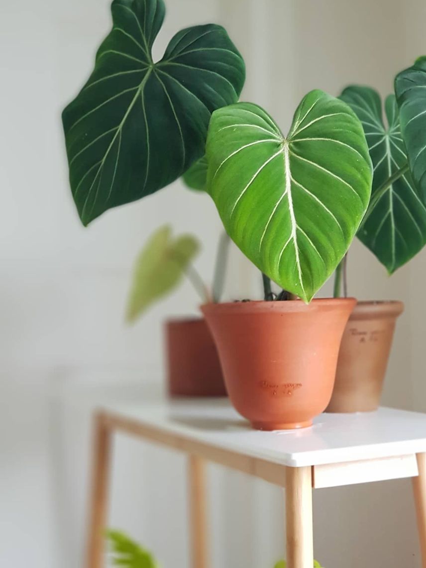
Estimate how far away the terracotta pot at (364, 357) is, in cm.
89.1
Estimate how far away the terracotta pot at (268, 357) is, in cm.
78.4
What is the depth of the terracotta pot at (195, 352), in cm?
123.2
